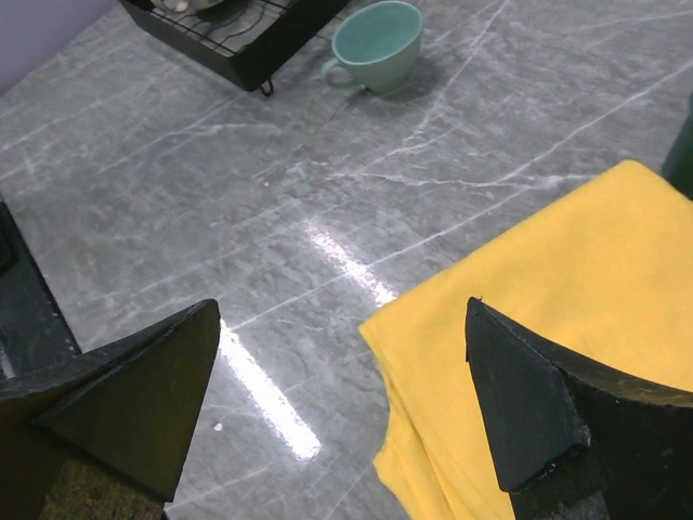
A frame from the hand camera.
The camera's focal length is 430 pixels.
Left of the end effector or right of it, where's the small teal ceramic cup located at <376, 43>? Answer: Right.
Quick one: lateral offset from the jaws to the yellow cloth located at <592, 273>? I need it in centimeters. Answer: 17.8 cm to the right.
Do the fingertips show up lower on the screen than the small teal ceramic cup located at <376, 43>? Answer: Yes.
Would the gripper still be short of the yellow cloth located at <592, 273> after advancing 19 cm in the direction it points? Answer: No.
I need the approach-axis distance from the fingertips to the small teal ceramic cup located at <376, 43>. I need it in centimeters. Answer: 39.7 cm.
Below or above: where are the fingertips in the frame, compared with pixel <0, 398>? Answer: Above.
